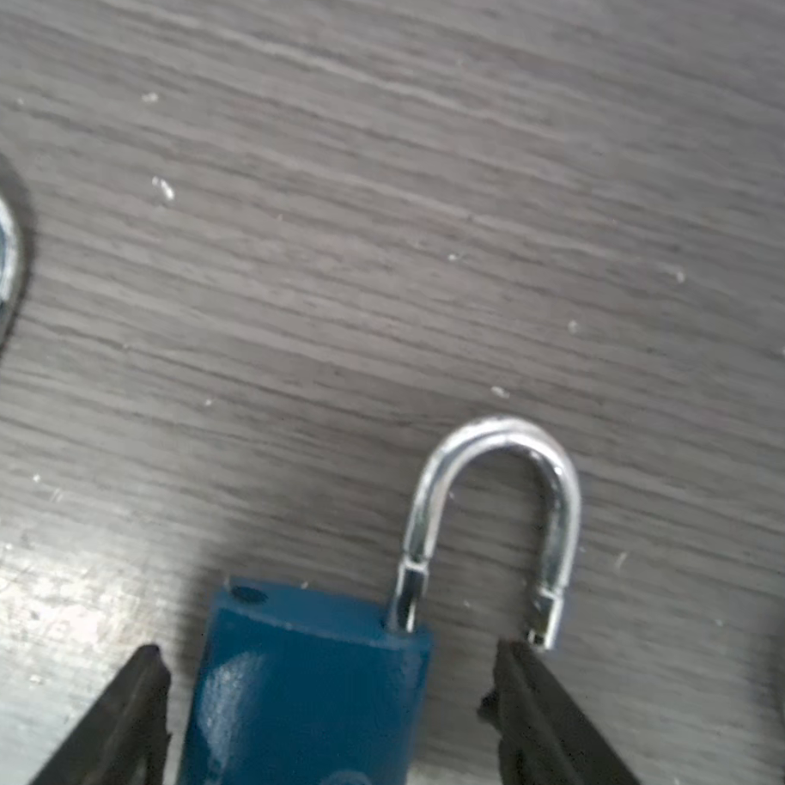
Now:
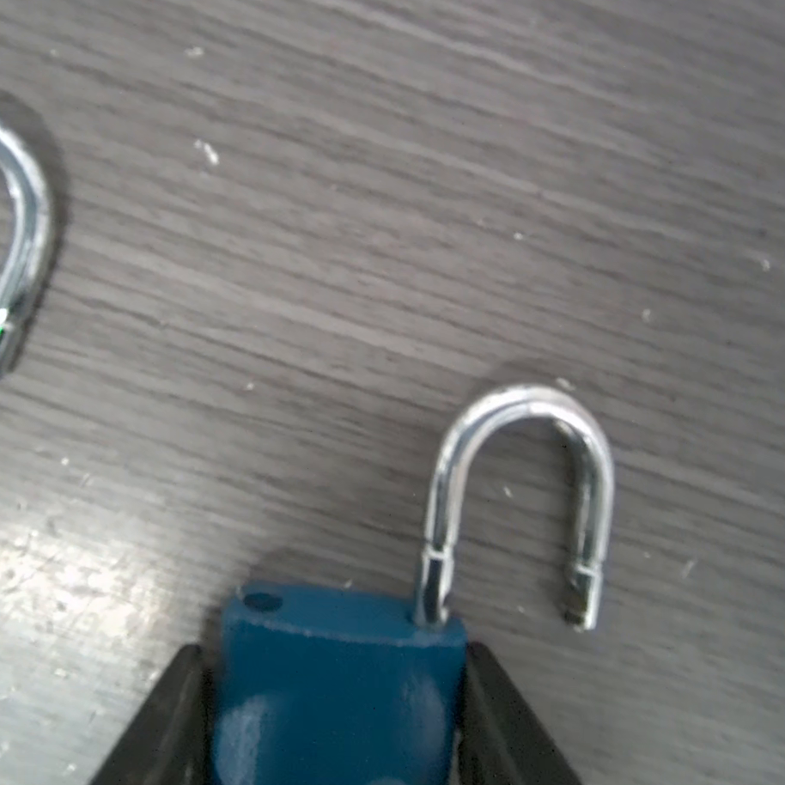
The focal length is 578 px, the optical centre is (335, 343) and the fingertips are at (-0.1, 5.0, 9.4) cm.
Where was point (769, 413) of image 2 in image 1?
[690, 414]
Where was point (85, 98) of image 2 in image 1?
[50, 142]
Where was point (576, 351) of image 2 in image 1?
[510, 362]
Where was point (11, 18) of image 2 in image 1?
out of view
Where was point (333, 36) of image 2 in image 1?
[277, 80]
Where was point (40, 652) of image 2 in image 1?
[16, 659]
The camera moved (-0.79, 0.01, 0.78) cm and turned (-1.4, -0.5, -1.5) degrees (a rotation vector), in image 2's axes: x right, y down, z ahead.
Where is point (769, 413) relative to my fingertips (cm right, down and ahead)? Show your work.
Match in image 1: (690, 414)
Lens distortion: small
Without the rotation = (690, 414) rotated by (1.4, 0.5, 1.5) degrees = (694, 409)
Parallax in x = 694 - 769 = -75 px
Pixels from centre = 694 - 335 = 359 px
Depth = (focal length × move right - pixels from centre × move ahead) / parallax = (578 × (-0.79) - 359 × 0.78) / (-75) = (-456.62 - 280.02) / (-75) = -736.64 / (-75) = 9.8 cm
Right of the camera = (x - centre x) × depth / focal length = (769 - 335) × 9.8 / 578 = 7.4 cm
Down from the camera = (y - centre y) × depth / focal length = (413 - 343) × 9.8 / 578 = 1.2 cm
Offset = (right, down, depth) - fingertips = (7.4, 1.2, 9.8) - (-0.1, 5.0, 9.4) = (7.5, -3.8, 0.4) cm
Between the fingers? no
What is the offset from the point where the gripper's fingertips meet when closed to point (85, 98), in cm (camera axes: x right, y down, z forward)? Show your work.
Match in image 1: (50, 142)
Lens distortion: small
Without the rotation = (50, 142) rotated by (1.4, 0.5, 1.5) degrees = (59, 120)
Parallax in x = 59 - 85 = -26 px
Pixels from centre = 59 - 335 = -276 px
Depth = (focal length × move right - pixels from centre × move ahead) / parallax = (578 × (-0.79) - (-276) × 0.78) / (-26) = (-456.62 - (-215.28)) / (-26) = -241.34 / (-26) = 9.3 cm
Right of the camera ≈ -4.0 cm
Down from the camera ≈ -3.7 cm
Offset = (right, down, depth) - fingertips = (-4.0, -3.7, 9.3) - (-0.1, 5.0, 9.4) = (-3.9, -8.7, -0.1) cm
Between the fingers? no
